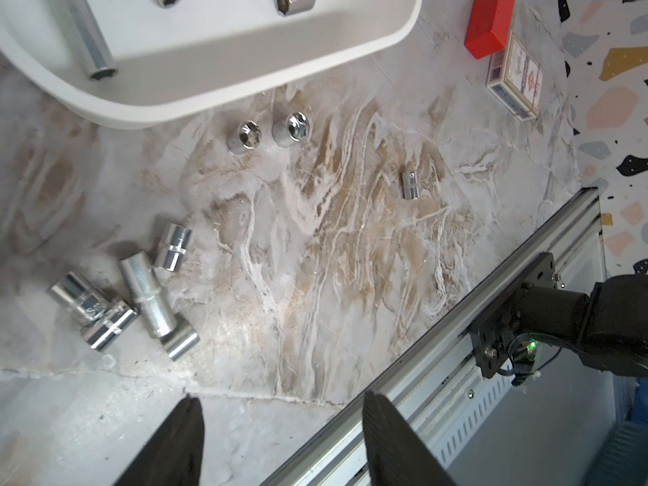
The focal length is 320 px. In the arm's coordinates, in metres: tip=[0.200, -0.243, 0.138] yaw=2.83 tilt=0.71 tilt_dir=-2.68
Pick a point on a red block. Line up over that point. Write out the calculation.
Red block: pixel (492, 10)
Where the gripper would land: (185, 321)
Gap right in the image ≈ 0.305 m
Gap up in the image ≈ 0.265 m
Image right, in the arm's axes = (cos(yaw), sin(yaw)) = (cos(2.83), sin(2.83)) = (-0.952, 0.307)
Image up, in the arm's axes = (-sin(yaw), cos(yaw)) = (-0.307, -0.952)
Move = gap right × image right + gap up × image up = 0.305 × (-0.952, 0.307) + 0.265 × (-0.307, -0.952) = (-0.372, -0.159) m
Goal = tip + move = (0.200, -0.243) + (-0.372, -0.159) = (-0.172, -0.402) m
Distance to move = √((-0.372)² + (-0.159)²) = 0.405 m
Lined up before moving (within 0.02 m)? 0.405 ≥ 0.02, so no
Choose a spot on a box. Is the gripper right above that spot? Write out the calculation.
Box: pixel (514, 70)
Where the gripper would land: (185, 321)
Gap right in the image ≈ 0.364 m
Gap up in the image ≈ 0.223 m
Image right, in the arm's axes = (cos(yaw), sin(yaw)) = (cos(2.83), sin(2.83)) = (-0.952, 0.307)
Image up, in the arm's axes = (-sin(yaw), cos(yaw)) = (-0.307, -0.952)
Move = gap right × image right + gap up × image up = 0.364 × (-0.952, 0.307) + 0.223 × (-0.307, -0.952) = (-0.415, -0.101) m
Goal = tip + move = (0.200, -0.243) + (-0.415, -0.101) = (-0.215, -0.344) m
Distance to move = √((-0.415)² + (-0.101)²) = 0.427 m
Lined up (within 0.02 m)? 0.427 ≥ 0.02, so no
